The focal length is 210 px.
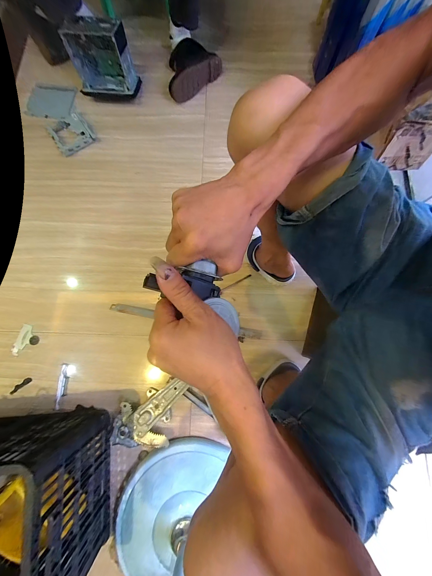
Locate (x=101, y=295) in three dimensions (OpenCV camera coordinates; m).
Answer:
(-0.371, 0.024, 0.697)

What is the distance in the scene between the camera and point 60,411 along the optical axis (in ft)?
2.050

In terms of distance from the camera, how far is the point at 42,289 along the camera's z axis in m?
0.702

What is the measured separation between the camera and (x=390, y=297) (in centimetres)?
33.6

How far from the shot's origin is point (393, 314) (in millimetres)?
329

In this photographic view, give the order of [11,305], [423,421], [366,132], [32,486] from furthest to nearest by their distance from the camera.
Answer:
[11,305] > [32,486] > [423,421] > [366,132]

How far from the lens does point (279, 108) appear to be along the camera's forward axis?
261 millimetres

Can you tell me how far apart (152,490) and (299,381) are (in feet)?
1.685

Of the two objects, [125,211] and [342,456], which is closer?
[342,456]

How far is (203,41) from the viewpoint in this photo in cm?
78.1

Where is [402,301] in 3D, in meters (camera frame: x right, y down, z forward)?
(0.280, 0.020, 0.322)

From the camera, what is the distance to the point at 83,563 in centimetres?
47.6

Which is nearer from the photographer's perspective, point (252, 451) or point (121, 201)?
point (252, 451)

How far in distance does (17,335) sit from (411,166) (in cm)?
131.6

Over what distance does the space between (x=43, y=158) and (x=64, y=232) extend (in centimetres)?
30.8

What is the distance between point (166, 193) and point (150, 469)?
83.0 cm

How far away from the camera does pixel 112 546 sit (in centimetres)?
56.9

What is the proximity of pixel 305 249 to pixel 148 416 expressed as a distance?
596 mm

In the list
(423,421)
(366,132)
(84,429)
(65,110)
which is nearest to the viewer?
(366,132)

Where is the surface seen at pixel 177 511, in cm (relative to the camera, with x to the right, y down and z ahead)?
(-9.7, 56.1, 54.0)

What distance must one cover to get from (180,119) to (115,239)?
51.3 centimetres

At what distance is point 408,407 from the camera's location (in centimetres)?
28.0

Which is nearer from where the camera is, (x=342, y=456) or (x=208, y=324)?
(x=208, y=324)
